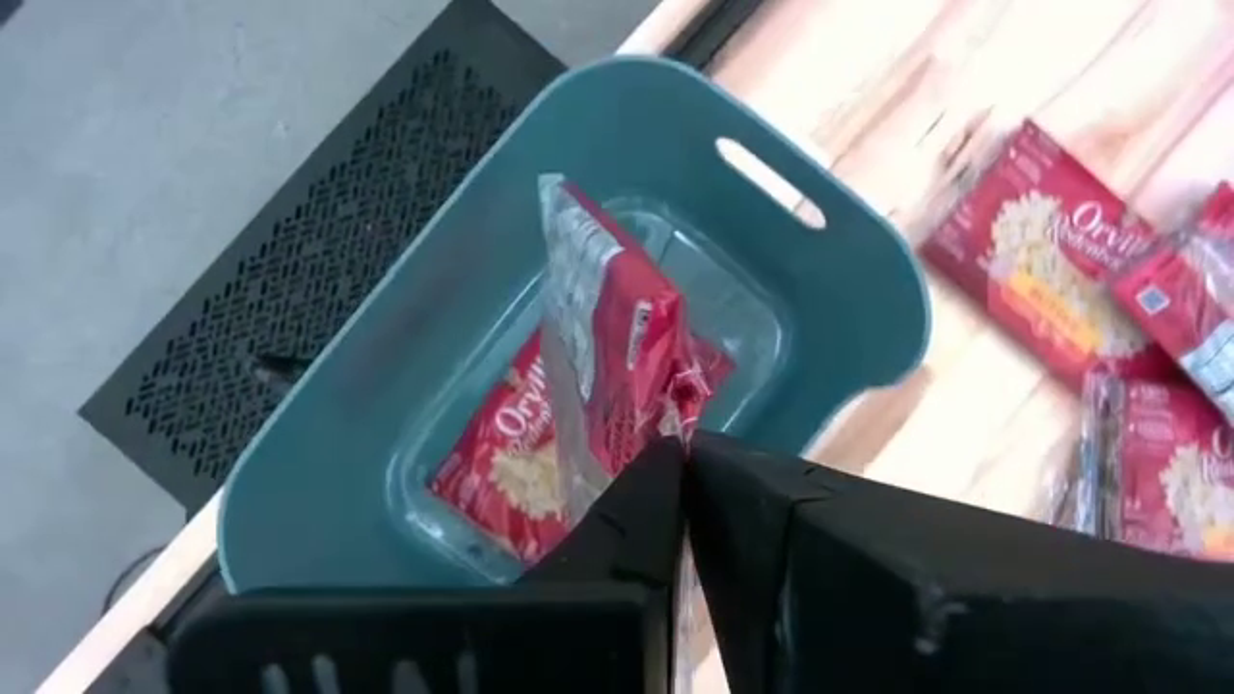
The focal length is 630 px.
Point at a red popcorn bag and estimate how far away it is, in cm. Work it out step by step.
Pixel: (1034, 234)
Opposite edges: (972, 184), (1169, 359)
Size in the image = √((1169 - 972)² + (359 - 184)²) = 264 px
Physical size ≈ 15.2 cm
Distance from the camera = focal length · physical size / size in the image = 630 · 15.2 / 264 = 36.3 cm
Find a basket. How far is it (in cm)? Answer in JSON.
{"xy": [806, 301], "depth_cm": 34.2}
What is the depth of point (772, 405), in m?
0.356
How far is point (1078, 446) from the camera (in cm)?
36.5
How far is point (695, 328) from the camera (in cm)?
36.8
